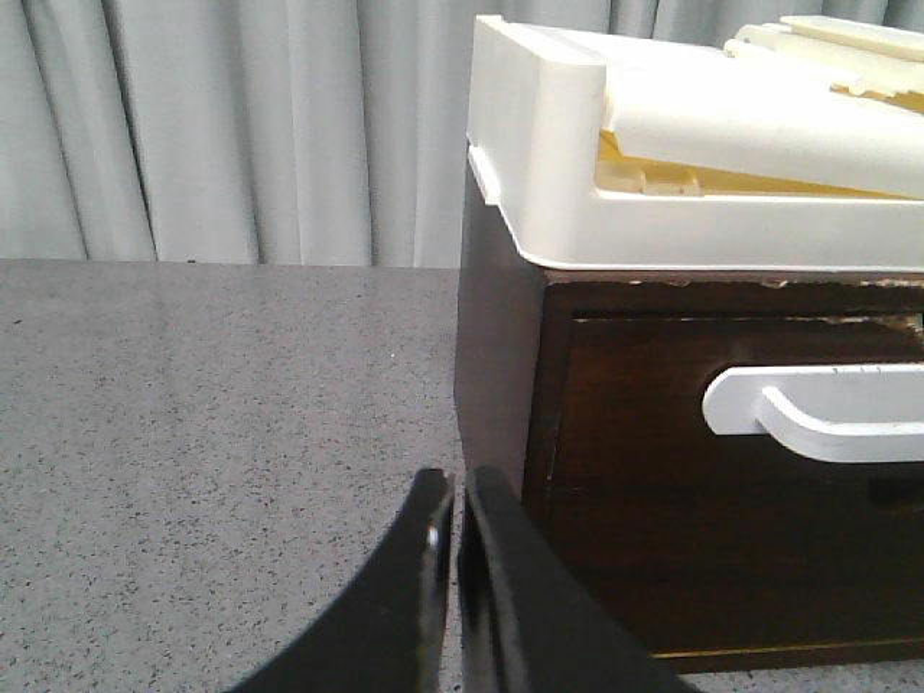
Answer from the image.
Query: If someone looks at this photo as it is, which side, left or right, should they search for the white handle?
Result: right
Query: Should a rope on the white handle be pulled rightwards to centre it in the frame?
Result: no
